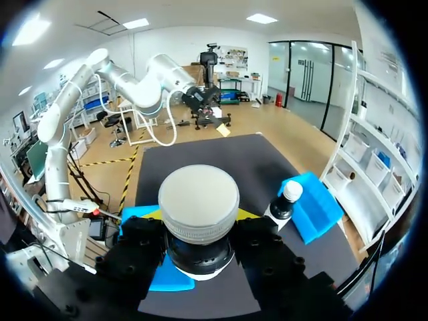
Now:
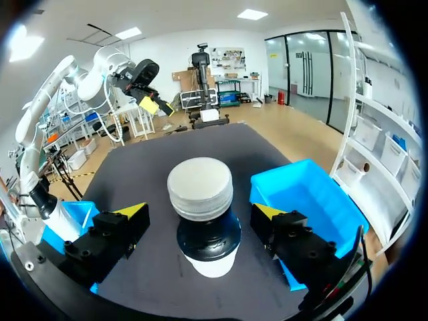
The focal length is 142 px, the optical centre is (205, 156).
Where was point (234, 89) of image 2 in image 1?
[234, 87]
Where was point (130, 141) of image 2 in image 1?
[132, 133]
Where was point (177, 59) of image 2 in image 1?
[181, 53]
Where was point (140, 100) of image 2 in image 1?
[217, 126]
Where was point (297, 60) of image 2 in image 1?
[299, 67]
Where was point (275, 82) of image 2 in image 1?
[273, 83]
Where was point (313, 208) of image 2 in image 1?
[311, 201]
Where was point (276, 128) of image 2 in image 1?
[273, 130]
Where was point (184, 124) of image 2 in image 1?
[185, 118]
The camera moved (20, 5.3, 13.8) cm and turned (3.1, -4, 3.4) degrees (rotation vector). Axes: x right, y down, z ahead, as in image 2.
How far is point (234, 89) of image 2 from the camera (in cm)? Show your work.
In image 1: (234, 87)
Lens distortion: too large to triangulate
Depth by eye ≈ 397.0 cm
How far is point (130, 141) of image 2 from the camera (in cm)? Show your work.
In image 1: (132, 133)
Lens distortion: too large to triangulate
Depth by eye ≈ 256.0 cm
